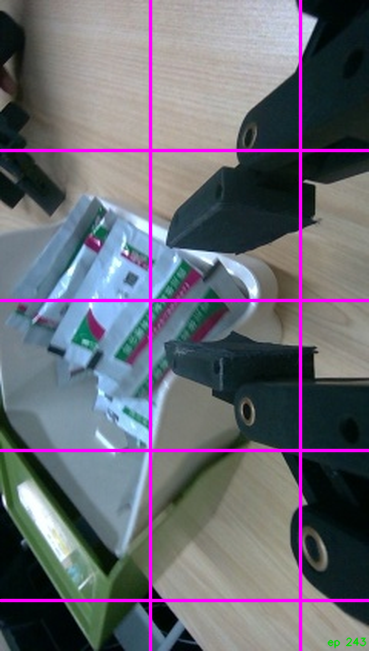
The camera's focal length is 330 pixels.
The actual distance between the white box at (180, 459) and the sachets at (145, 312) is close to 74 millimeters.
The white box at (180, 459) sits 164 millimeters from the camera.
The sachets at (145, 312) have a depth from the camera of 156 millimeters.
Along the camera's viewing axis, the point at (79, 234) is 182 millimeters out.
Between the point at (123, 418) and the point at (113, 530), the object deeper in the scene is the point at (123, 418).
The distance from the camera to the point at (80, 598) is 228 millimeters.
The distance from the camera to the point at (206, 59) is 183 millimeters.
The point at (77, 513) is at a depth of 187 millimeters.
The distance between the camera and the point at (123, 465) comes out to 219 millimeters.
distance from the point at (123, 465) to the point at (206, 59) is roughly 249 millimeters
